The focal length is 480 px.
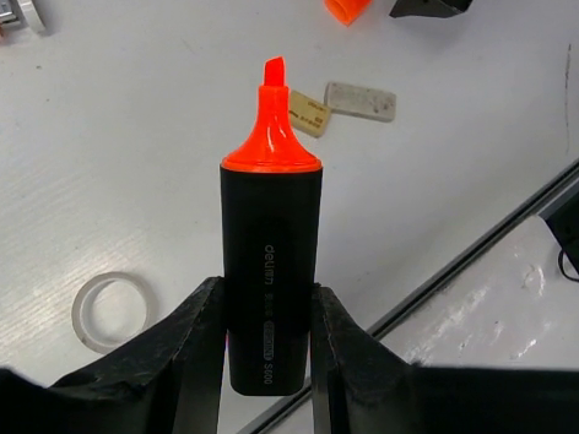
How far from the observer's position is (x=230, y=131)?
13.74 inches

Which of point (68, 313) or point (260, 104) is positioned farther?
point (68, 313)

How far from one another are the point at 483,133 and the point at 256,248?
325 millimetres

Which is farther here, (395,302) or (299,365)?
(395,302)

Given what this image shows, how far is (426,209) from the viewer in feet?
1.24

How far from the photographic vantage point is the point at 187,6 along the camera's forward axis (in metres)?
0.35

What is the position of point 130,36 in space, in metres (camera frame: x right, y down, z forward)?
(-0.111, -0.126, 0.341)

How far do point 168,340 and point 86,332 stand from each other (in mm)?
246

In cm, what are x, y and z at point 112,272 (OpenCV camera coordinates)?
(-11.7, 3.7, 31.7)

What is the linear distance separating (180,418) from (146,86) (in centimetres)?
30.2

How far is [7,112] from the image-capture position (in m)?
0.32

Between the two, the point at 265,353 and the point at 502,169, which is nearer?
the point at 265,353

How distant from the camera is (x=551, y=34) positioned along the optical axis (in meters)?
0.43

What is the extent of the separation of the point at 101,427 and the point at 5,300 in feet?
0.99

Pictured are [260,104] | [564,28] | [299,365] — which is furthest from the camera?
[564,28]

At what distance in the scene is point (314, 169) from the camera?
12.8 cm

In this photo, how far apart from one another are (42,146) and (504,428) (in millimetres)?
342

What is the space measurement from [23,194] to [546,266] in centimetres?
39.4

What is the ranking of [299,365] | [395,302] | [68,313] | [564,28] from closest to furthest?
[299,365] → [68,313] → [395,302] → [564,28]

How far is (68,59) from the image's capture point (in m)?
0.33

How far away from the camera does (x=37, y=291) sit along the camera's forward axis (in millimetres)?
306

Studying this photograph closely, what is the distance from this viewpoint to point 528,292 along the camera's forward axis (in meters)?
0.38

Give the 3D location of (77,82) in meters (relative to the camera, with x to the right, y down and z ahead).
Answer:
(-0.143, -0.091, 0.328)
